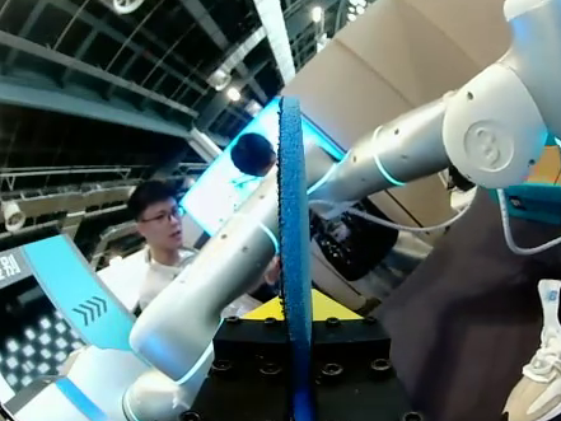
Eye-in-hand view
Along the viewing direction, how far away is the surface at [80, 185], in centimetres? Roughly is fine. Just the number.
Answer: 545
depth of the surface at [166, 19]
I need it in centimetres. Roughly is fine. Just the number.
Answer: 421
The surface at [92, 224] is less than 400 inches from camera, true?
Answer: Yes
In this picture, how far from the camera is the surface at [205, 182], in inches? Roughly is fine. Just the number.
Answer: 72
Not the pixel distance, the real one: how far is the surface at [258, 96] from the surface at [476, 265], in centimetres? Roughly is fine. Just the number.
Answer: 764
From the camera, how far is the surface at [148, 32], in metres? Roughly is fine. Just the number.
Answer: 4.16
